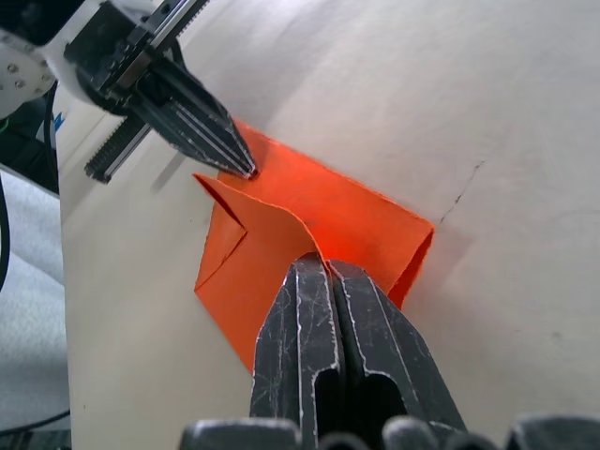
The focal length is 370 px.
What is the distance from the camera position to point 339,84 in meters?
0.17

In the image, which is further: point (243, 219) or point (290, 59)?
point (290, 59)

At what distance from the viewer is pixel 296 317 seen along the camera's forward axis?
67mm

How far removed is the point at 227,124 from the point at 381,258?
0.319 ft

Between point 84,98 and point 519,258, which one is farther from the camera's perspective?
point 84,98

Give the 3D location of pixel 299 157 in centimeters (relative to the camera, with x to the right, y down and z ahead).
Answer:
(-0.1, -2.8, 16.1)

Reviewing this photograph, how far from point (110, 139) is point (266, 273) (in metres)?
0.13

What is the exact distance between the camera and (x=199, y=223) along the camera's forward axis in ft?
0.61

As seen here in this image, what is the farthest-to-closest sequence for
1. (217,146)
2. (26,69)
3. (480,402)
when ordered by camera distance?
(26,69), (217,146), (480,402)

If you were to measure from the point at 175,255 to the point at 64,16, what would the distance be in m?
0.12

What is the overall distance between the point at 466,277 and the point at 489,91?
0.217 feet

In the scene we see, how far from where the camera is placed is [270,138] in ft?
0.59

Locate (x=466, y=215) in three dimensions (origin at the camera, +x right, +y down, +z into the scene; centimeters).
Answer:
(4.9, -0.2, 10.9)

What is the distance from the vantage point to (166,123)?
6.77 inches

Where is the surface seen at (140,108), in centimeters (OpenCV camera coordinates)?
(-7.8, -5.5, 17.7)

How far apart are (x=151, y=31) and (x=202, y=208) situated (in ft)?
0.28

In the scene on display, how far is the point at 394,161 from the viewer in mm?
132

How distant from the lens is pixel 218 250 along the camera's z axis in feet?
0.53

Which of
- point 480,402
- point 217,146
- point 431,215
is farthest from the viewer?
point 217,146

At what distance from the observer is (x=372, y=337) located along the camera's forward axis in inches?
2.49

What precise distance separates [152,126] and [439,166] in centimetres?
13.3

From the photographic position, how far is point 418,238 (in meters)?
0.11

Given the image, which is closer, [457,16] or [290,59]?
[457,16]
